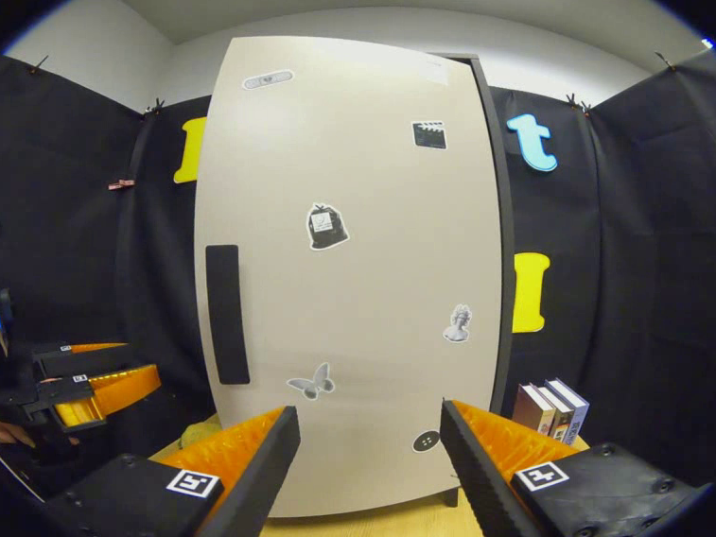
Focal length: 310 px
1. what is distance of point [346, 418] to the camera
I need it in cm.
28.8 centimetres
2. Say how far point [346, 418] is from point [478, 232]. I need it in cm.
27.4 centimetres
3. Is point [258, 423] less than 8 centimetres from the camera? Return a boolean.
false
